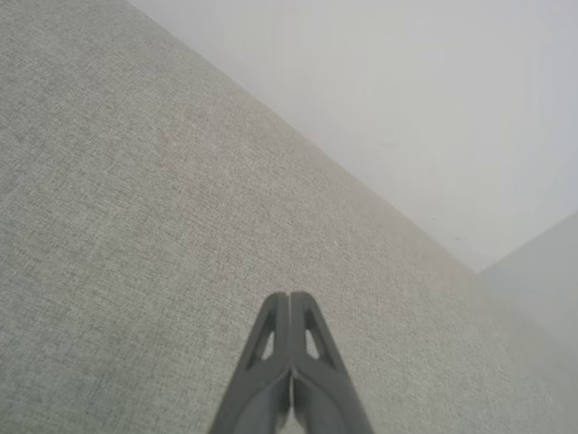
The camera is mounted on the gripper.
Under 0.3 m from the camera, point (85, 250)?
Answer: yes
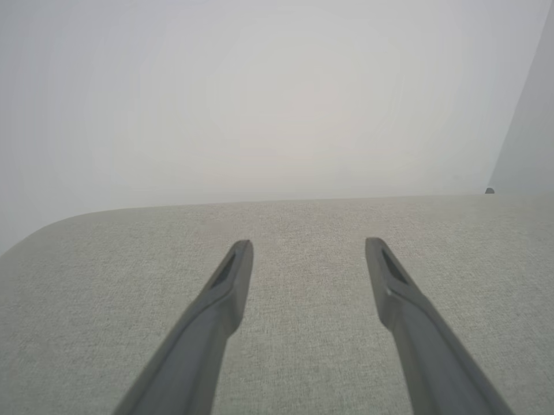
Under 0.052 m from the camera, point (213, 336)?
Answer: no
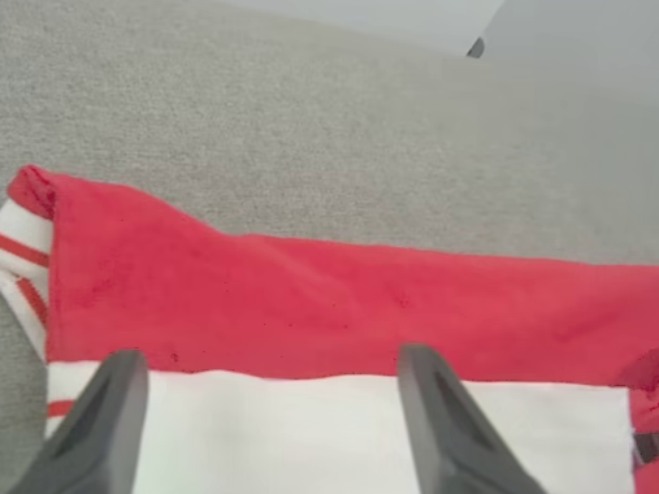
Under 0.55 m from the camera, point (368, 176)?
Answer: yes
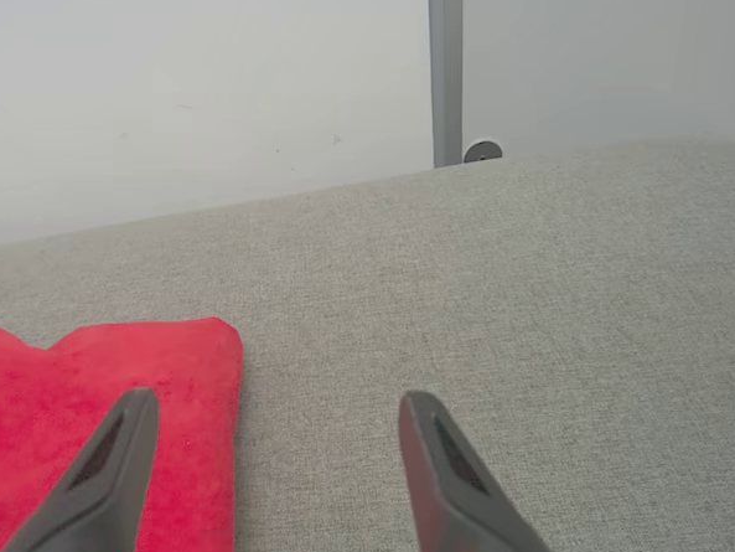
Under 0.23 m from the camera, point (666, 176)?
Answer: no
